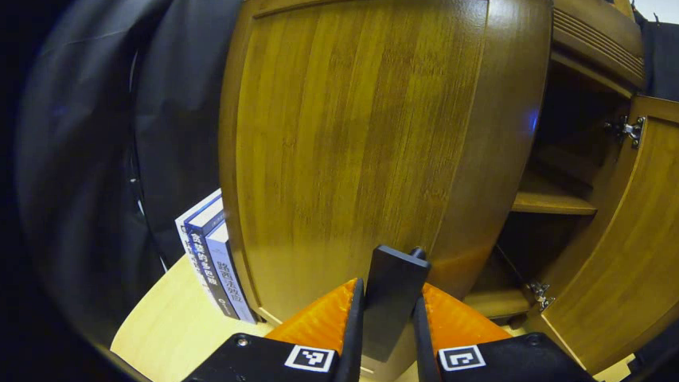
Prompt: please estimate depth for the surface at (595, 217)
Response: 24 centimetres

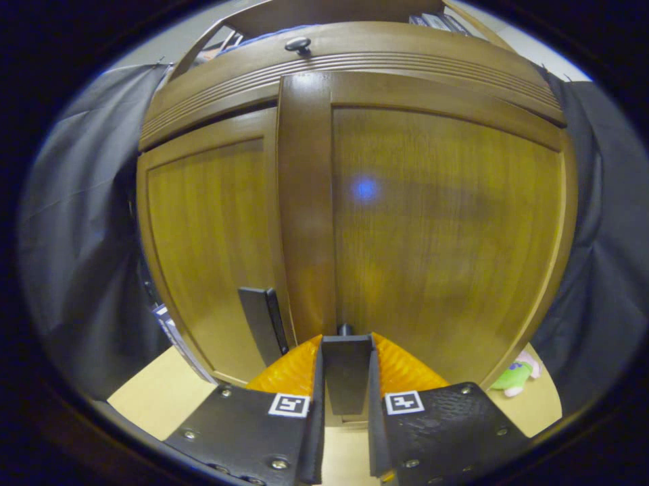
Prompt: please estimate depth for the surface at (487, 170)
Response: 10 centimetres

